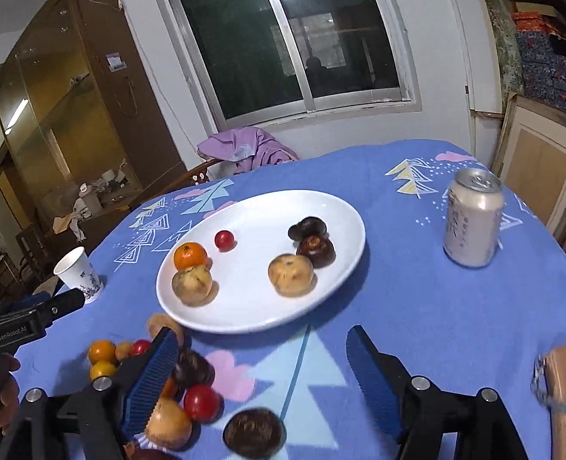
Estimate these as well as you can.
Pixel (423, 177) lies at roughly 40.6cm from the camera.
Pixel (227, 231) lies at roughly 36.2cm from the camera.
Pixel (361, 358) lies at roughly 9.5cm from the camera.
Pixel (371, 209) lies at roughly 37.0cm from the camera.
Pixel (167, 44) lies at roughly 111.5cm from the camera.
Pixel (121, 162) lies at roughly 138.6cm from the camera.
